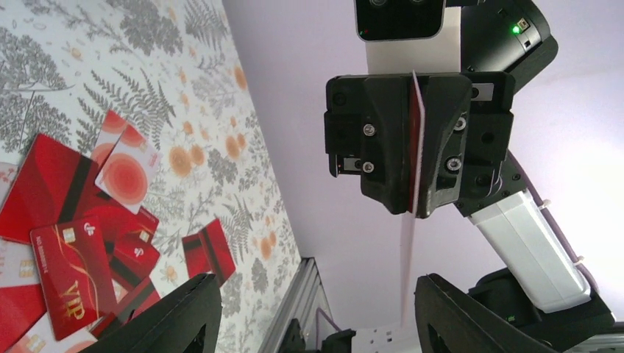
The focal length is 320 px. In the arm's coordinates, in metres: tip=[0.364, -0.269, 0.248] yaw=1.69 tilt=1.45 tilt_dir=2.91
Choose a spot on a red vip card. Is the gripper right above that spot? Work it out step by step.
Red vip card: pixel (68, 243)
Where the gripper would land: left of the image
Offset right in the image ≈ 0.051 m
Offset up in the image ≈ 0.096 m
Image right, in the arm's axes = (cos(yaw), sin(yaw)) = (cos(1.69), sin(1.69)) = (-0.119, 0.993)
Image up, in the arm's axes = (-sin(yaw), cos(yaw)) = (-0.993, -0.119)
Move = offset right × image right + offset up × image up = 0.051 × (-0.119, 0.993) + 0.096 × (-0.993, -0.119) = (-0.101, 0.039) m
New position = tip + move = (0.364, -0.269) + (-0.101, 0.039) = (0.263, -0.230) m
Distance to move = √((-0.101)² + 0.039²) = 0.108 m
Lined up (within 0.02 m)? 0.108 ≥ 0.02, so no
